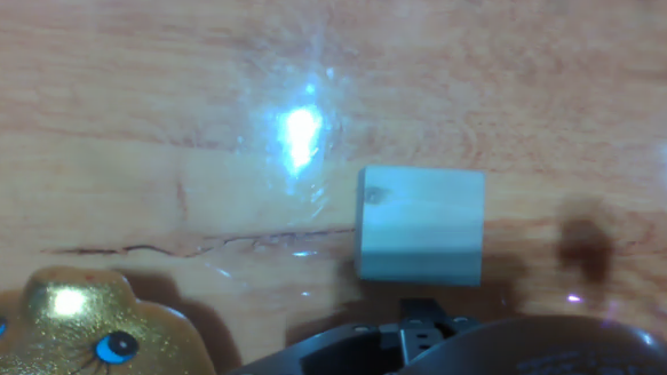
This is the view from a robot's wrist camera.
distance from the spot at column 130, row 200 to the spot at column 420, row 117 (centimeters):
15.2
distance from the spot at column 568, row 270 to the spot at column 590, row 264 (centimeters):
1.2
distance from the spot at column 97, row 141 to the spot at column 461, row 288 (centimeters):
19.8
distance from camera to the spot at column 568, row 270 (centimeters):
26.4
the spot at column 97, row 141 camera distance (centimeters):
26.1
